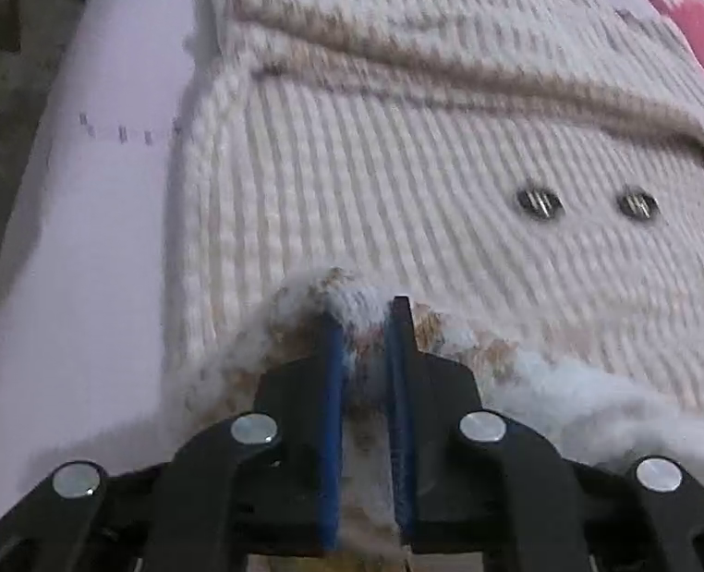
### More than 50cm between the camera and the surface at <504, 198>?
No.

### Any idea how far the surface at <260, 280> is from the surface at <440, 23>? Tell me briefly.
Between the surface at <260, 280> and the surface at <440, 23>, the distance is 22.4cm.

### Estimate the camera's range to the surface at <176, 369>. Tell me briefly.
The z-distance from the camera to the surface at <176, 369> is 21.2cm.

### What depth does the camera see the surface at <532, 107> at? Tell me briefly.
From the viewpoint of this photo, the surface at <532, 107> is 33.6cm away.

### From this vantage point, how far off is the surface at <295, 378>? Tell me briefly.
The distance from the camera to the surface at <295, 378> is 10.0cm.

